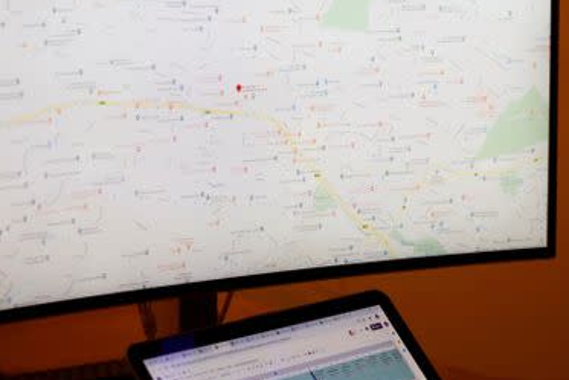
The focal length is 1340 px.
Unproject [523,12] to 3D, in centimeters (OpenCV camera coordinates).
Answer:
(28, -21, 154)

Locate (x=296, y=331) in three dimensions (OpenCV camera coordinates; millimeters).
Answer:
(13, 141, 1339)

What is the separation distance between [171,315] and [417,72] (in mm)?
448

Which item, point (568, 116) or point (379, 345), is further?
point (568, 116)

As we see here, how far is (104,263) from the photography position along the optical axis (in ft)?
4.69

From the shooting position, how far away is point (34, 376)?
160cm

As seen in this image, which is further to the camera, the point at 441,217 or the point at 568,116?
the point at 568,116

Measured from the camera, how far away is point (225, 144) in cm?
146

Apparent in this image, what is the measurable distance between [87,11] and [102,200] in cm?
20

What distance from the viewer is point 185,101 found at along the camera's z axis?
56.6 inches

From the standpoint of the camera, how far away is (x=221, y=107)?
4.76ft

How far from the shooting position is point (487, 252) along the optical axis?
1575mm

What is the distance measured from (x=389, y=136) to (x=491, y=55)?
16 centimetres

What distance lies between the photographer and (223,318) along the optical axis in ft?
5.48

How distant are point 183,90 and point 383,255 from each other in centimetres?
30

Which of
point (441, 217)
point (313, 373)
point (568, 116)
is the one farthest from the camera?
point (568, 116)

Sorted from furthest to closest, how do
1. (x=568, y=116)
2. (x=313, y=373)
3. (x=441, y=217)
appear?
(x=568, y=116)
(x=441, y=217)
(x=313, y=373)

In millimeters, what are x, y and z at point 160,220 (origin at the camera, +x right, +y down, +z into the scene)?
(-131, 32, 1447)

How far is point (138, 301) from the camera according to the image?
1452mm

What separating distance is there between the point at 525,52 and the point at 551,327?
139 centimetres

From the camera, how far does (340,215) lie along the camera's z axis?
1.51 meters

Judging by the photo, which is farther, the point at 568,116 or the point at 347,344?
the point at 568,116

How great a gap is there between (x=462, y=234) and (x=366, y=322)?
0.23 m
